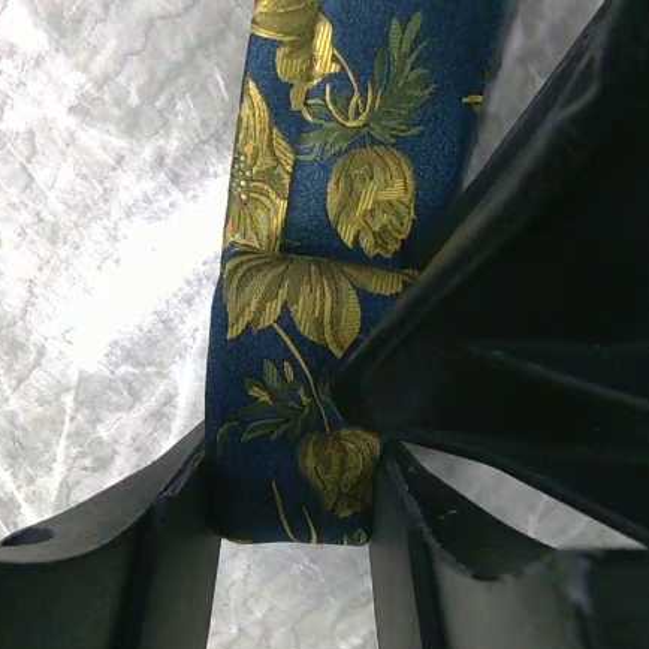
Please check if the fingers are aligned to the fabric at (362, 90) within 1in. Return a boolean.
False

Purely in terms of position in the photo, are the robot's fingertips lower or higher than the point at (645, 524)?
Higher.

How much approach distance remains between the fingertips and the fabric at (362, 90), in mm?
~33mm.

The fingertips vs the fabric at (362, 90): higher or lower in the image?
Lower.

